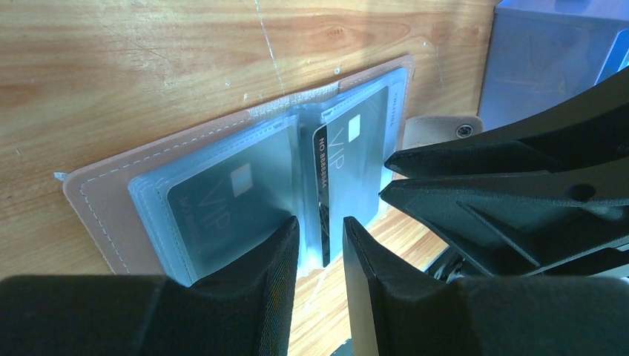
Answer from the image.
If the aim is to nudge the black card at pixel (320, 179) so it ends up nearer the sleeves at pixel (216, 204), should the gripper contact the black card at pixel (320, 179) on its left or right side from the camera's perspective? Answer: right
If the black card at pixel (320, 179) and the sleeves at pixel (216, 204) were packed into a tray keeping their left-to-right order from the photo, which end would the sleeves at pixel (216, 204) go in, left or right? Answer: left
